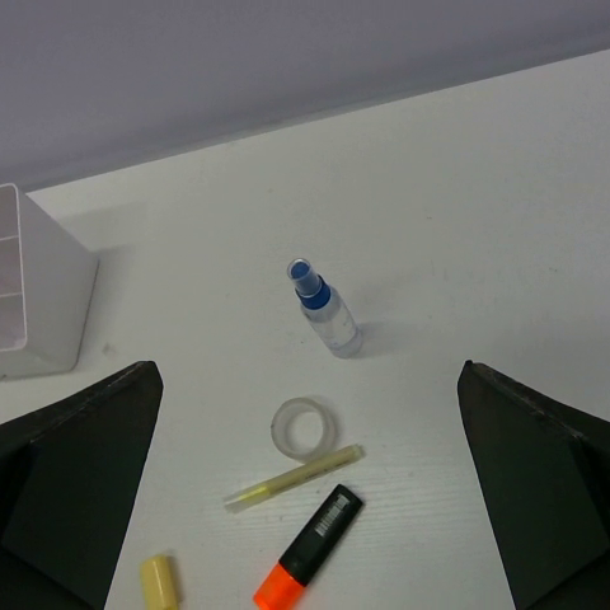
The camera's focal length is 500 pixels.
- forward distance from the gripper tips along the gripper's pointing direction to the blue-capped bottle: 0.155 metres
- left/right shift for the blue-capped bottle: Right by 0.014 metres
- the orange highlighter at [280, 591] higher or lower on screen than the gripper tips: Lower
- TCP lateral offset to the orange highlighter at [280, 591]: Left by 0.018 metres
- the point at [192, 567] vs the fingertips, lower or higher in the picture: Lower
